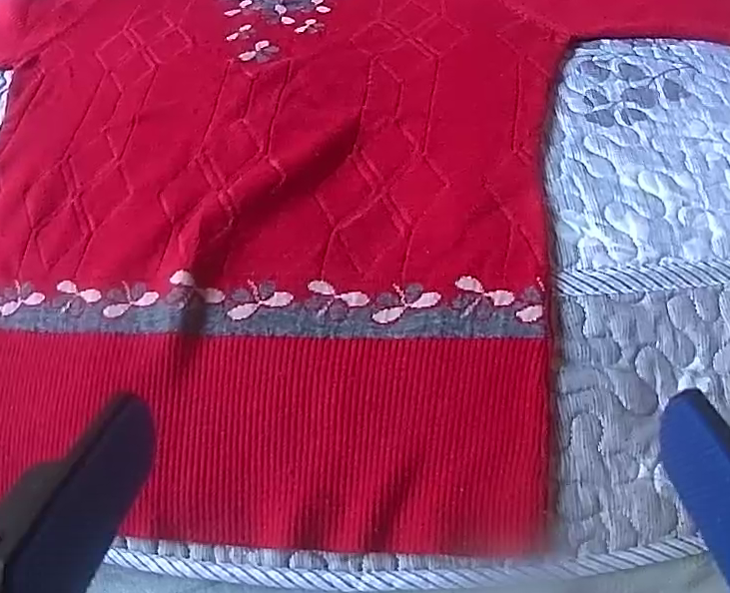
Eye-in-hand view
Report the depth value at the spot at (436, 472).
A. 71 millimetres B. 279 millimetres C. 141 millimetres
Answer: B
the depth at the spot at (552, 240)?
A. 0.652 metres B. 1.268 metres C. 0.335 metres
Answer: C
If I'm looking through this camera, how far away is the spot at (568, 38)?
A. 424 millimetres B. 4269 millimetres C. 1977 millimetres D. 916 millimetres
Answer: A
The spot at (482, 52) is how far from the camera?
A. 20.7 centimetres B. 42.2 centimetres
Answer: B
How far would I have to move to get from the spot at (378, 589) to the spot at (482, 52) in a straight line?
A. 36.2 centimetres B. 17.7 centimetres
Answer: A
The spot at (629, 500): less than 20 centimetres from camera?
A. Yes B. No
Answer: B
